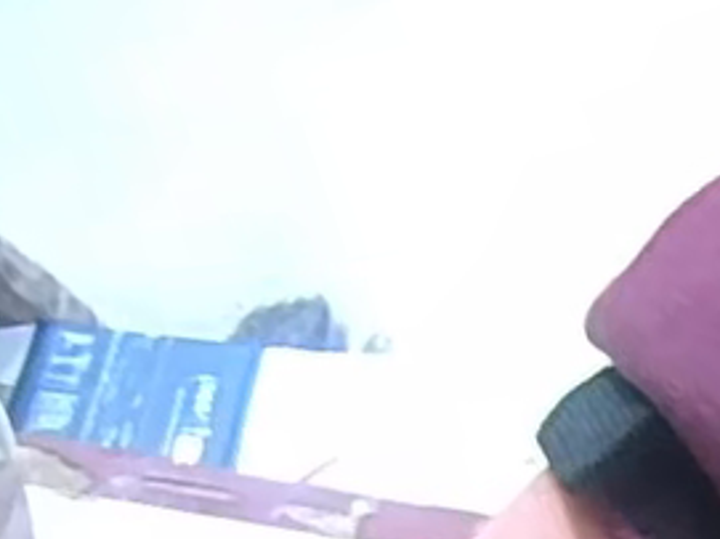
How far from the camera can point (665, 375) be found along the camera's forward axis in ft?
0.841

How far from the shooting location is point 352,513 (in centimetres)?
46.7

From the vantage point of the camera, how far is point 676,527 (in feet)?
0.839

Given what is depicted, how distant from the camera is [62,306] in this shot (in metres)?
1.093

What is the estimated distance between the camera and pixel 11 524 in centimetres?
33.5

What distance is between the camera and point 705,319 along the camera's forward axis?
0.856 feet

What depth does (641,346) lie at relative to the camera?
0.862ft

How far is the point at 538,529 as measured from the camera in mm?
270
